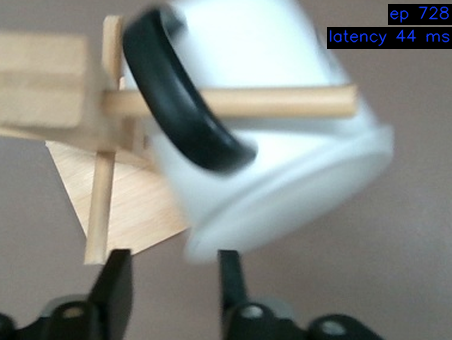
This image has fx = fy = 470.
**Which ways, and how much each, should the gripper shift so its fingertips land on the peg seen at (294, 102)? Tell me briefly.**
37 mm right, 69 mm up and 24 mm back in the gripper frame.

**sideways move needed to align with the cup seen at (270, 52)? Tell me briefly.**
Roughly 34 mm right.

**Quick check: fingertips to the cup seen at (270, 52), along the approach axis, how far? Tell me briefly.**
5 mm in the pointing direction.

